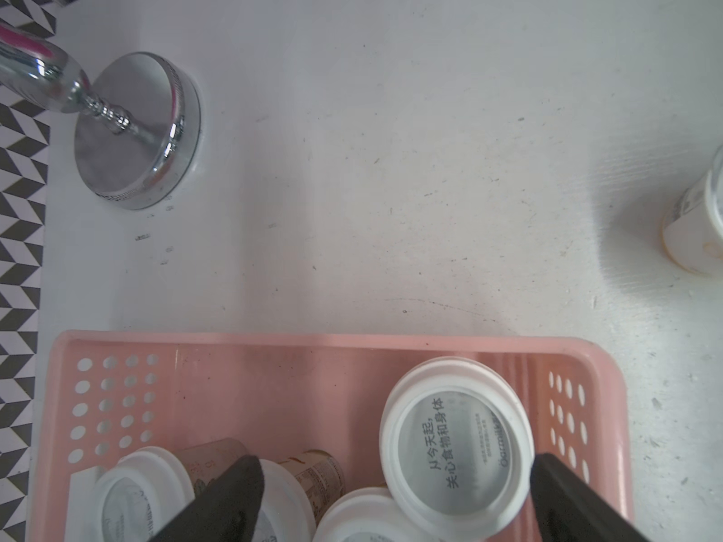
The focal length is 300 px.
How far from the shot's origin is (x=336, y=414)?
0.747 feet

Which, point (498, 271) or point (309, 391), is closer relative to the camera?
point (498, 271)

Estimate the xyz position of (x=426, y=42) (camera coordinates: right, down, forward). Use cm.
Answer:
(5.3, -17.0, 25.0)

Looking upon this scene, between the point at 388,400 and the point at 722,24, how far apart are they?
0.29 m

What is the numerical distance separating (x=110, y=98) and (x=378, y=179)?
0.963 feet

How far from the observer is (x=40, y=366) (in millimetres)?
366

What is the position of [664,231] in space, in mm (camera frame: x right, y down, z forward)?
(183, -23, 173)

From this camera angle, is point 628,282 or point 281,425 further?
point 281,425

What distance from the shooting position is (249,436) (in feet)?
0.82

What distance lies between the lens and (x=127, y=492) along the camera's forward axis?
0.20 meters

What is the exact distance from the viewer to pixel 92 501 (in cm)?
19.9

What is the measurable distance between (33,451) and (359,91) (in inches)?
19.74

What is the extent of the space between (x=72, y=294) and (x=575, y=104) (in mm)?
505

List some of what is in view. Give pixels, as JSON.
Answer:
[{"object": "basket", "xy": [297, 339]}]

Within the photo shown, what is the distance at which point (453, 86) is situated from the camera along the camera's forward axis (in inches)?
9.29

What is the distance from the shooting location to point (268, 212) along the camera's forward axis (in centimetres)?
27.9

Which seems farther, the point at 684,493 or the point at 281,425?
the point at 281,425

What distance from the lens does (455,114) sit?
0.23 m
